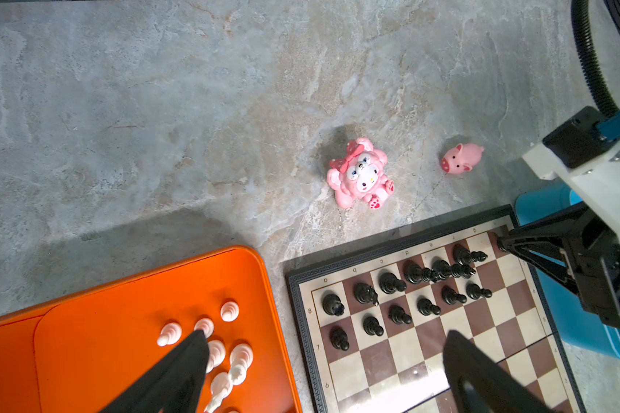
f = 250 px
**If the pink pig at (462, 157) were removed, would the number of items to the left of the gripper, from the camera's view, go down?**
no

**Looking at this photo, which side of the pink figurine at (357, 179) holds the pink pig, left or right?**
right

